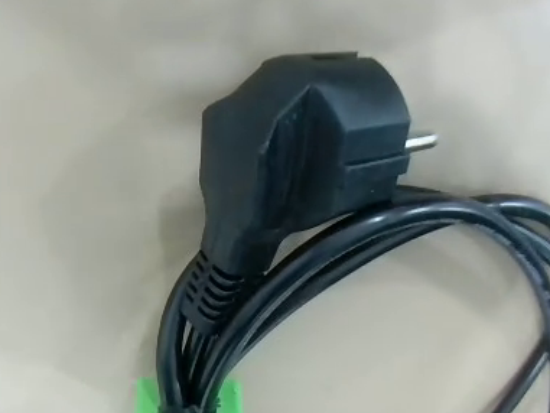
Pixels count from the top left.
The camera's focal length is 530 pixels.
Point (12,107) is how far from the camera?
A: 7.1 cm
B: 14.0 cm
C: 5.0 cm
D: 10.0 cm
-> B
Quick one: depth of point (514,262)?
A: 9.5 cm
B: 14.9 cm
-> B
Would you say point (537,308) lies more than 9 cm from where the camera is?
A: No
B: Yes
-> B
